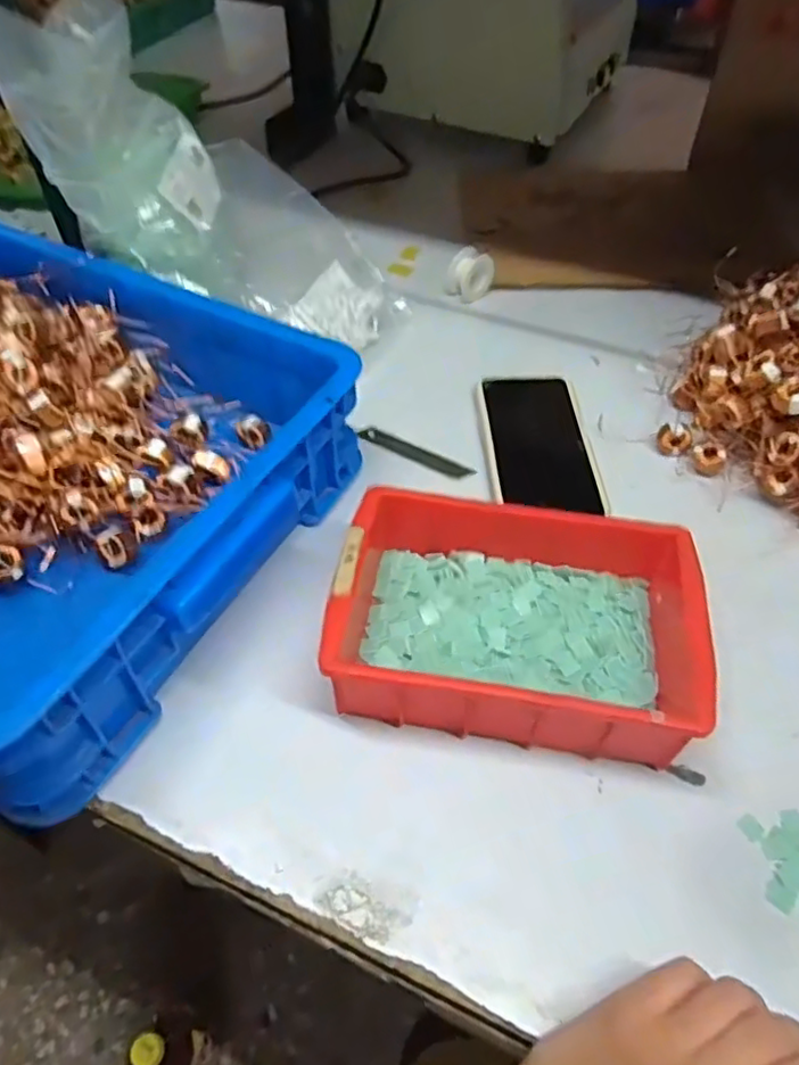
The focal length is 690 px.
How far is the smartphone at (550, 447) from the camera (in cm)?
54.7
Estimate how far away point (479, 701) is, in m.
0.379
